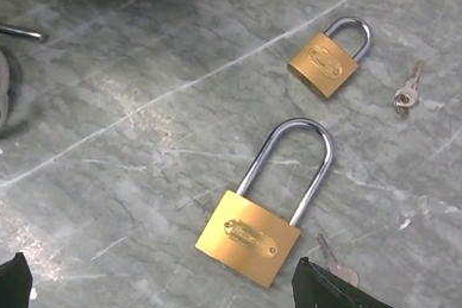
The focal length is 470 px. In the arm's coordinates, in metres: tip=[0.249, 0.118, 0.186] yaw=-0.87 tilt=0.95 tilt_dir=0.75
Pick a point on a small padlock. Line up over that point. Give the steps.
Small padlock: pixel (322, 61)
Where the gripper would land: (191, 261)
Offset right in the picture ≈ 0.089 m
Offset up in the picture ≈ 0.134 m
Picture right, in the arm's axes = (cos(yaw), sin(yaw)) = (cos(-0.87), sin(-0.87)) = (0.645, -0.764)
Picture up, in the arm's axes = (-sin(yaw), cos(yaw)) = (0.764, 0.645)
Move = offset right · picture right + offset up · picture up = 0.089 · (0.645, -0.764) + 0.134 · (0.764, 0.645) = (0.160, 0.018) m
New position = tip + move = (0.249, 0.118) + (0.160, 0.018) = (0.409, 0.136) m
Distance to move = √(0.160² + 0.018²) = 0.161 m
Lined up before moving (within 0.02 m)? 0.161 ≥ 0.02, so no
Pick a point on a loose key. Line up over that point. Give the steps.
Loose key: pixel (405, 89)
Where the gripper would land: (191, 261)
Offset right in the picture ≈ 0.147 m
Offset up in the picture ≈ 0.117 m
Picture right, in the arm's axes = (cos(yaw), sin(yaw)) = (cos(-0.87), sin(-0.87)) = (0.645, -0.764)
Picture up, in the arm's axes = (-sin(yaw), cos(yaw)) = (0.764, 0.645)
Move = offset right · picture right + offset up · picture up = 0.147 · (0.645, -0.764) + 0.117 · (0.764, 0.645) = (0.184, -0.037) m
New position = tip + move = (0.249, 0.118) + (0.184, -0.037) = (0.433, 0.081) m
Distance to move = √(0.184² + (-0.037)²) = 0.188 m
Lined up before moving (within 0.02 m)? 0.188 ≥ 0.02, so no
